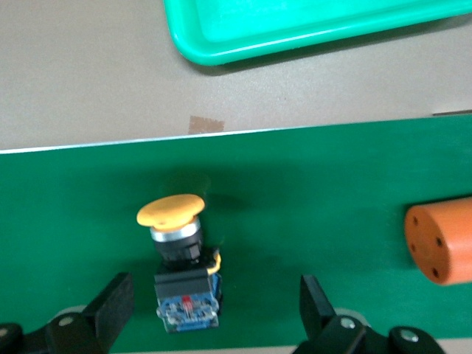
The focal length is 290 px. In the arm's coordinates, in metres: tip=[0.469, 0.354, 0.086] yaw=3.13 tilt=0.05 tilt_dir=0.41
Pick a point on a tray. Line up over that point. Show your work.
Tray: at (214, 32)
Where the gripper would land: (219, 282)
Offset right in the image ≈ -0.009 m
Offset up in the image ≈ 0.167 m
Image right, in the arm's axes = (cos(yaw), sin(yaw)) = (cos(3.13), sin(3.13)) = (-1.000, 0.012)
Image up, in the arm's axes = (-sin(yaw), cos(yaw)) = (-0.012, -1.000)
Move = offset right * image right + offset up * image up = -0.009 * (-1.000, 0.012) + 0.167 * (-0.012, -1.000) = (0.007, -0.167) m
Goal = tip + move = (0.469, 0.354) + (0.007, -0.167) = (0.476, 0.187) m
Length of the move = sqrt(0.007^2 + (-0.167)^2) = 0.167 m
Lined up to begin with (within 0.02 m)? 0.167 >= 0.02, so no
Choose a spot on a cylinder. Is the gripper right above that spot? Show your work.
Cylinder: at (438, 228)
Where the gripper would land: (219, 282)
Offset right in the image ≈ 0.118 m
Offset up in the image ≈ 0.033 m
Image right, in the arm's axes = (cos(yaw), sin(yaw)) = (cos(3.13), sin(3.13)) = (-1.000, 0.012)
Image up, in the arm's axes = (-sin(yaw), cos(yaw)) = (-0.012, -1.000)
Move = offset right * image right + offset up * image up = 0.118 * (-1.000, 0.012) + 0.033 * (-0.012, -1.000) = (-0.118, -0.032) m
Goal = tip + move = (0.469, 0.354) + (-0.118, -0.032) = (0.351, 0.322) m
Length of the move = sqrt((-0.118)^2 + (-0.032)^2) = 0.122 m
Lined up (within 0.02 m)? 0.122 >= 0.02, so no
